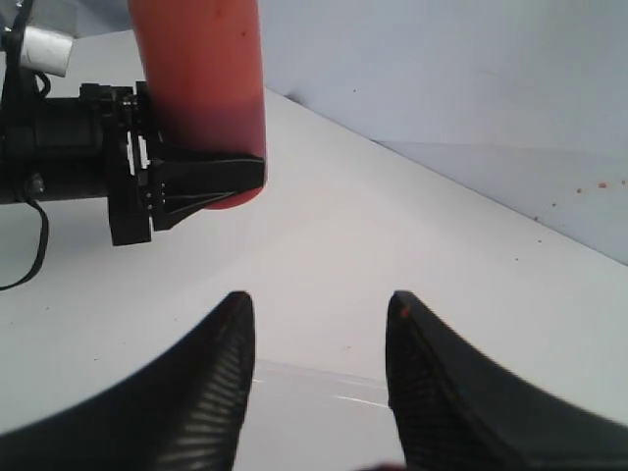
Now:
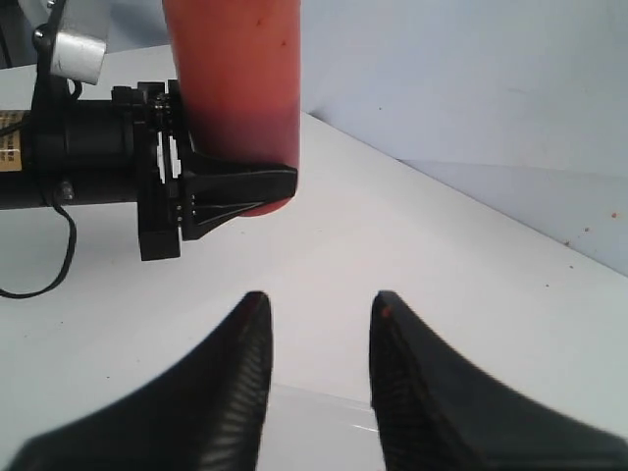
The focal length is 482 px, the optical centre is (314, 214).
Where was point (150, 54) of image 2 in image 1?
[119, 38]
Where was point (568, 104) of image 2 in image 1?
[535, 82]
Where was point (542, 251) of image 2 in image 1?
[512, 227]
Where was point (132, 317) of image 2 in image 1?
[110, 306]
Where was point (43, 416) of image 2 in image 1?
[24, 407]
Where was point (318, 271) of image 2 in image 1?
[295, 254]
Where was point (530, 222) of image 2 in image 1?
[501, 199]
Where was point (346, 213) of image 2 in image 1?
[322, 196]
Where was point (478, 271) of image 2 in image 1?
[451, 248]
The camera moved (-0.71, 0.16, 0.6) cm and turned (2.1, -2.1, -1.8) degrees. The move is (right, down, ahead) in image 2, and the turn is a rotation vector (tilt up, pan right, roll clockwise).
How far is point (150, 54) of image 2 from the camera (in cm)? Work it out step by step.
Match in image 1: (119, 38)
Lens distortion: small
With the camera's turn undone = (119, 38) rotated by (-2.1, 2.1, 1.8) degrees = (147, 54)
Disparity in x = 147 − 150 = -3 px, too small to triangulate
Estimated depth ≈ 101.0 cm
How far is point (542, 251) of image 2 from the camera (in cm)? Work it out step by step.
Match in image 1: (512, 227)
Lens distortion: small
With the camera's turn undone = (512, 227) rotated by (-2.1, 2.1, 1.8) degrees = (533, 252)
Disparity in x = 533 − 542 = -9 px, too small to triangulate
Estimated depth ≈ 58.1 cm
